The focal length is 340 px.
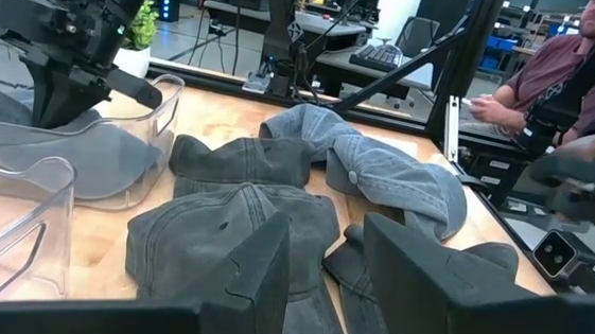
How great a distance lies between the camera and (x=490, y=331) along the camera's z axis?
0.049 metres

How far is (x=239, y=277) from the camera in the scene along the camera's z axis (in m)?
0.066

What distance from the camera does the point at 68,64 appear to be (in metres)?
0.317

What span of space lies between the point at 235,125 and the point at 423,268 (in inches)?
22.68

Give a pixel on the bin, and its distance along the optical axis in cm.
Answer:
(165, 111), 38.7 cm

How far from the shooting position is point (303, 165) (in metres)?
0.440

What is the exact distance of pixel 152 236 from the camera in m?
0.258

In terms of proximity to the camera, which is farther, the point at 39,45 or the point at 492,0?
the point at 492,0

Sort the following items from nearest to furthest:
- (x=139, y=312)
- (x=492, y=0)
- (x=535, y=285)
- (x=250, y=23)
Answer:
(x=139, y=312) < (x=535, y=285) < (x=492, y=0) < (x=250, y=23)

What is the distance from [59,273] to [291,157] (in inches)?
10.05

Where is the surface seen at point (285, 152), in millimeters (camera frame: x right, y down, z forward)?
(-14, -18, 419)

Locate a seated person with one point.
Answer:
[563, 64]

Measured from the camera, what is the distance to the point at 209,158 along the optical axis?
0.404 m

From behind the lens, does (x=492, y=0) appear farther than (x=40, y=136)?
Yes

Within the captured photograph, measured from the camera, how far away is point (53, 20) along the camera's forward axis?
289mm

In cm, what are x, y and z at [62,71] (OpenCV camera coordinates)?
(-22.3, -9.0, 31.7)

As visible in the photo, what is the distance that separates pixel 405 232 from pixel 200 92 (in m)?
0.713

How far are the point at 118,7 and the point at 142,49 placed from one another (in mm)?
367

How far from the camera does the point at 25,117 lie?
0.350m
